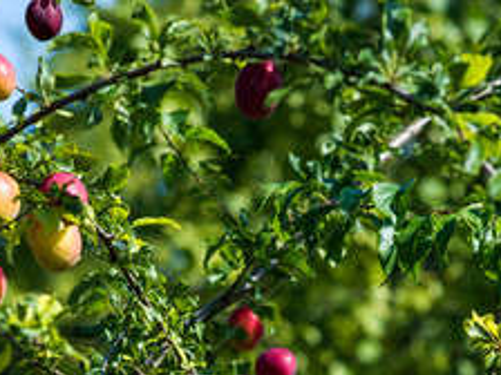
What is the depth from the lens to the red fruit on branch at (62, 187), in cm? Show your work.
Edge pixels: (40, 185), (89, 198)
Actual span parallel to the image plane: about 2.8 cm
Span in the image = sqrt((89 - 40)^2 + (198 - 185)^2) = 51 px
Focal length: about 4150 px
Depth = focal length * actual span / span in the image = 4150 * 2.8 / 51 = 227.8 cm
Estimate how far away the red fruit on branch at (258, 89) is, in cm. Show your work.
Edge pixels: (258, 60), (258, 119)
Actual span parallel to the image plane: about 3.4 cm
Span in the image = 119 - 60 = 59 px
Depth = focal length * actual span / span in the image = 4150 * 3.4 / 59 = 239.2 cm
